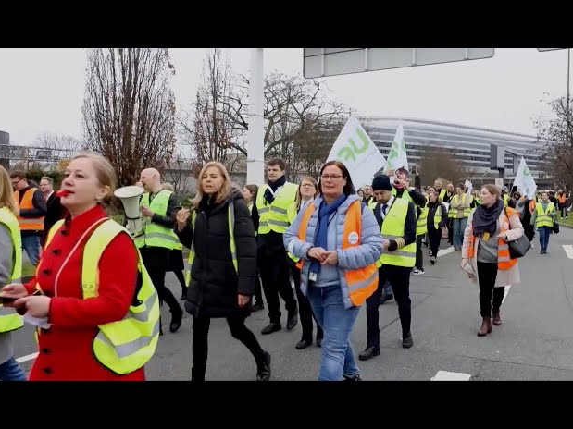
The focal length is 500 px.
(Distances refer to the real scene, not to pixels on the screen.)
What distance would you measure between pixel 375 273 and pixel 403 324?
6.57 feet

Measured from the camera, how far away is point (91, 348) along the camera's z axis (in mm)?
2133

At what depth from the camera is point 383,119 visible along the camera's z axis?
49.8 meters

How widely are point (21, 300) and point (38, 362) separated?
39 cm

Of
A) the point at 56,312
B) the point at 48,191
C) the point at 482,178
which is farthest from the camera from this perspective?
the point at 482,178

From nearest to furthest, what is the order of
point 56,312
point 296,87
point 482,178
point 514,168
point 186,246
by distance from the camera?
point 56,312, point 186,246, point 514,168, point 296,87, point 482,178

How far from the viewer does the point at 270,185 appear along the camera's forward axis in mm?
6413

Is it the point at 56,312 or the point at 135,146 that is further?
the point at 135,146

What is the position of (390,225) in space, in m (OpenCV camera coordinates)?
(1.13, 0.12, 5.47)

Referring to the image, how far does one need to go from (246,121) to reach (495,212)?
70.7 feet

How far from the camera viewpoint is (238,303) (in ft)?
12.4

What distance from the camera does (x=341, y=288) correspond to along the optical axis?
11.3 feet

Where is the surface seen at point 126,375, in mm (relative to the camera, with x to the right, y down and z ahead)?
(-704, 710, 2196)

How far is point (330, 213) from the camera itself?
142 inches

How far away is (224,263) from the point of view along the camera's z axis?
151 inches

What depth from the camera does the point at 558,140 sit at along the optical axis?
3957 cm

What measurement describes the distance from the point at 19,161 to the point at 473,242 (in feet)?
116

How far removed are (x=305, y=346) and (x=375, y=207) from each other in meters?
1.74

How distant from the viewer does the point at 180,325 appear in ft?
19.5

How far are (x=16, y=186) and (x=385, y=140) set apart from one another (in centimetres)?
4872

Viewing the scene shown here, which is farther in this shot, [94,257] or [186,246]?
[186,246]

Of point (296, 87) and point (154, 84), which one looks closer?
point (154, 84)

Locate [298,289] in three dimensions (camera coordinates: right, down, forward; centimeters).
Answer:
(14, 88, 586)
